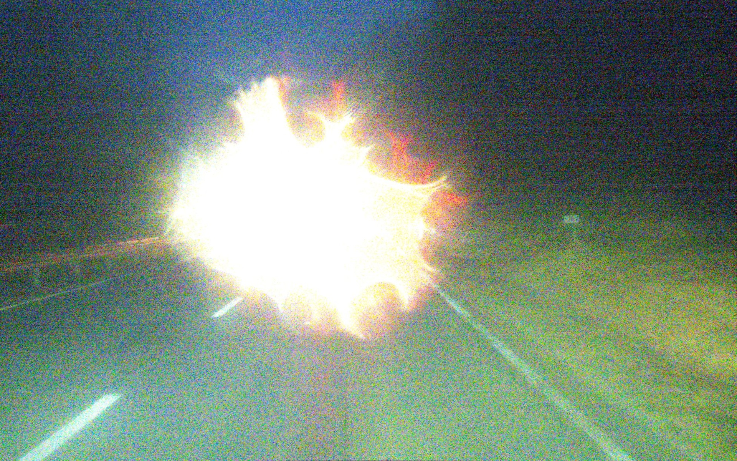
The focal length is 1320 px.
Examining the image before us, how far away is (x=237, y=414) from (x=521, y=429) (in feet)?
7.25

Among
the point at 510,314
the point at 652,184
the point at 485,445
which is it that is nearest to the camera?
the point at 485,445

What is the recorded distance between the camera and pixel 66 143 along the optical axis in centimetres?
4365

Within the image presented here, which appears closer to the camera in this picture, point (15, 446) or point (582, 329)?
point (15, 446)

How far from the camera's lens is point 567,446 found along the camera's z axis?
8518 mm

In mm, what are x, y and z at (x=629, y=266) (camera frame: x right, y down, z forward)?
(4079, 625, 20340)

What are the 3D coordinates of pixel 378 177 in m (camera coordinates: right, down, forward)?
(0.33, -1.26, 34.55)

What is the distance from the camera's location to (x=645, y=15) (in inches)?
1046

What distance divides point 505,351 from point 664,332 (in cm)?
182

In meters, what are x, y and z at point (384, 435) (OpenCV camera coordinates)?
(0.13, 1.45, 9.17)

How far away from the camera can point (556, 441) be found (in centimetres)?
869

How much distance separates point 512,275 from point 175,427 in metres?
17.3

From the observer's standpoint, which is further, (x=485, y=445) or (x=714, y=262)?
(x=714, y=262)

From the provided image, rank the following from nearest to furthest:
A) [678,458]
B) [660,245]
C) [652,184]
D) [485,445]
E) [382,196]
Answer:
[678,458] → [485,445] → [660,245] → [652,184] → [382,196]

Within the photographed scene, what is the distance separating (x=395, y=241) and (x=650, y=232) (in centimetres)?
848

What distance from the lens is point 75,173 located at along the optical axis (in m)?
43.9

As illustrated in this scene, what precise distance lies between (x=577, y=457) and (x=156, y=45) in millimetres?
54252

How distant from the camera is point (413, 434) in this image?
30.2 ft

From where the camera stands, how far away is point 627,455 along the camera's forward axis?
8.47 m

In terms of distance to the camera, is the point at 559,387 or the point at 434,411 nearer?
the point at 434,411

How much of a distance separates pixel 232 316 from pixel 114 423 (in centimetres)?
955

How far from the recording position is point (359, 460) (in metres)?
8.25

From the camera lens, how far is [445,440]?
29.0 ft
